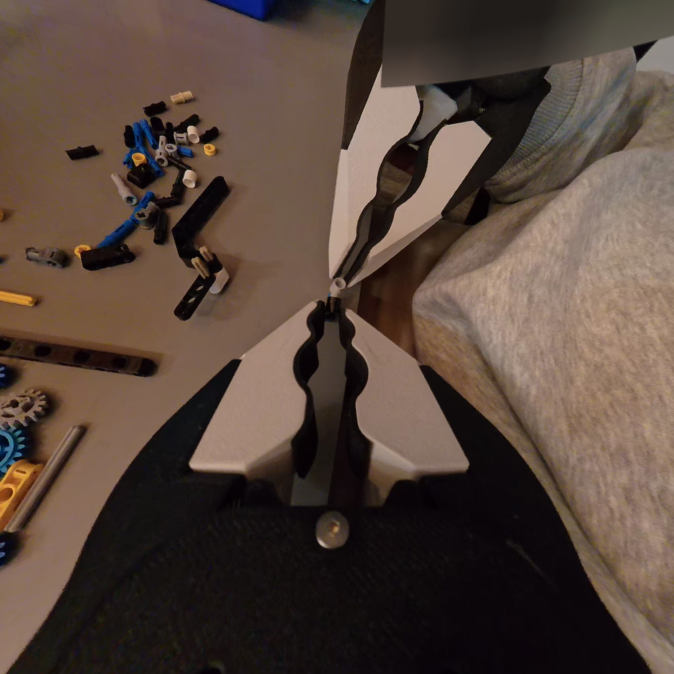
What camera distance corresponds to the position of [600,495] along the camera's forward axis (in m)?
0.102

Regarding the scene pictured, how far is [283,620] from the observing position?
0.133 ft

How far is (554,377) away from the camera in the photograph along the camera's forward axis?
120 mm

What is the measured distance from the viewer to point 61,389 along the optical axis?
130 mm

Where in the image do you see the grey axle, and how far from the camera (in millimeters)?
(47, 477), 114 millimeters

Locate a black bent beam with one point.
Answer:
(197,222)

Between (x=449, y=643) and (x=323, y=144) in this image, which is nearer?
(x=449, y=643)

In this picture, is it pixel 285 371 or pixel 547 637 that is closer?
pixel 547 637

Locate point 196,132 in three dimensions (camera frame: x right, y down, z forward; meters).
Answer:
(-0.100, -0.146, 0.201)

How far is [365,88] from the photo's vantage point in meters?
0.128

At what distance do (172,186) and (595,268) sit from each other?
0.249 m

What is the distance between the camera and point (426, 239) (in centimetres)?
23.8

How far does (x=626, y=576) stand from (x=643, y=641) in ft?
0.109

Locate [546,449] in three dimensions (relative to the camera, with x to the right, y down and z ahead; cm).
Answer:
(8.3, 4.5, 11.3)

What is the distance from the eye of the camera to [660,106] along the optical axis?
0.205m

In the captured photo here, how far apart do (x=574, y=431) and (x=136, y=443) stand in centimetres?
18.4

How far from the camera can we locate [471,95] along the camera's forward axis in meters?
0.133

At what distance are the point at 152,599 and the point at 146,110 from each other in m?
0.278

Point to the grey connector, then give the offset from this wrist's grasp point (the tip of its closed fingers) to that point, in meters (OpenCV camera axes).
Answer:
[338, 284], offset (0.001, -0.017, 0.015)

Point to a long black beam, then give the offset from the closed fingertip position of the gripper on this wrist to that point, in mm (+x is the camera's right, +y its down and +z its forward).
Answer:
(80, 355), offset (-119, 23, -21)

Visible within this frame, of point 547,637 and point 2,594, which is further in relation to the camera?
point 2,594
